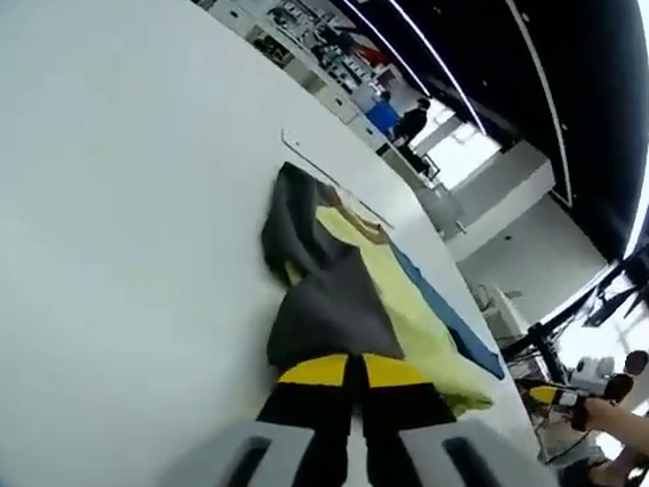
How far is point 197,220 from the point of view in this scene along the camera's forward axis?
18.6cm

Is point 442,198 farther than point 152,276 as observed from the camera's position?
Yes

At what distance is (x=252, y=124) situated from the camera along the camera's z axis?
35.9cm

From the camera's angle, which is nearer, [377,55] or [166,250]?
[166,250]

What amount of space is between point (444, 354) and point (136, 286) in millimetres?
273

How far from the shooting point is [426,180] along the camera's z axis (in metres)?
2.962

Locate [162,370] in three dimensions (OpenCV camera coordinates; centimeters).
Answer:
(-7.8, 6.0, 10.8)

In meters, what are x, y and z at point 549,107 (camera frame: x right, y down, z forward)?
(2.724, -1.687, 2.294)

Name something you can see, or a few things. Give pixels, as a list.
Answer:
- grey sleeve (319,310)

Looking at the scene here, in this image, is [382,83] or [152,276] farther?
[382,83]

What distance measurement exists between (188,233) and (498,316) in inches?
99.61

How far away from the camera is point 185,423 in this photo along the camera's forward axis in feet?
0.320

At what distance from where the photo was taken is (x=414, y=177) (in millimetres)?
2847

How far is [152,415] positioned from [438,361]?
239mm

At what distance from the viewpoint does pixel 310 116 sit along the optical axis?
2.116 ft

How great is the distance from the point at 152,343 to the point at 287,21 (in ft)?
19.270

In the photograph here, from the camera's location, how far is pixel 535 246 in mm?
3999

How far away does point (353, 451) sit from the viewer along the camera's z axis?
14.8 centimetres
